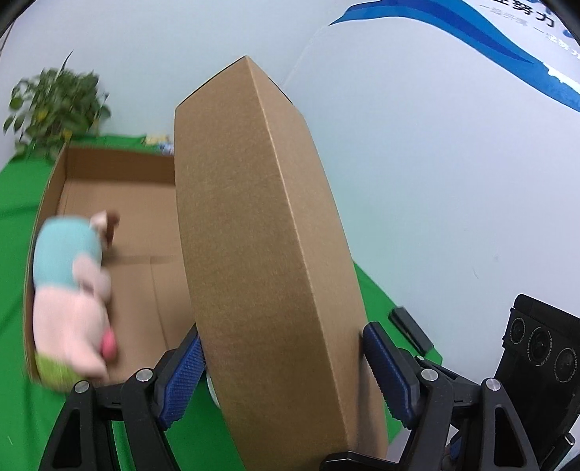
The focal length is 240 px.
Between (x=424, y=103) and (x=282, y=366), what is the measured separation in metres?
0.92

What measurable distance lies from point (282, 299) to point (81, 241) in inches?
10.37

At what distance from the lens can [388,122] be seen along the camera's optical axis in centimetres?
77.8

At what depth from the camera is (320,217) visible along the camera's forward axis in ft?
0.40

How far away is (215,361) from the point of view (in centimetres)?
9.9

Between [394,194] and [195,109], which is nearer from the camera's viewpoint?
[195,109]

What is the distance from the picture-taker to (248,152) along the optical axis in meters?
0.11

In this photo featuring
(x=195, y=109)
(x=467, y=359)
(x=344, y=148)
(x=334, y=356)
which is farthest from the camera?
(x=344, y=148)

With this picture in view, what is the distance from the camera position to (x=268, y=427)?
0.276ft

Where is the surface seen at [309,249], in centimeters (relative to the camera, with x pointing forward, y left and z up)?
(9.7, -0.8, -0.6)

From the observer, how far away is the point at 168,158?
0.40 metres

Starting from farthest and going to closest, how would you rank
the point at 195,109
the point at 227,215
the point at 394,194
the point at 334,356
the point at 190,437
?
1. the point at 394,194
2. the point at 190,437
3. the point at 195,109
4. the point at 227,215
5. the point at 334,356

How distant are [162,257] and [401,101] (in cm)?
90.9

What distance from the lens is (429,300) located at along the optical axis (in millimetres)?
643

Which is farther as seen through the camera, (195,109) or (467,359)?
(467,359)

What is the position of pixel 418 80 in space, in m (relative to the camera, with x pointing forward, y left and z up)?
(0.667, -0.477, 0.595)

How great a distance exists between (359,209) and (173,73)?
113.7cm

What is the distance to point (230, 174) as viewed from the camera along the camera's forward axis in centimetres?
11.1

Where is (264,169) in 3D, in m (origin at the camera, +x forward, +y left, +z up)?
(0.103, 0.011, 0.029)

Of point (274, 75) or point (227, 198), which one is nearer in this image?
point (227, 198)

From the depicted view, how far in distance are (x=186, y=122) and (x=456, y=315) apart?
0.78m

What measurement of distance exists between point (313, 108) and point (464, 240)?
88.9 centimetres

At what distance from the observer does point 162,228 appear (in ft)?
1.26
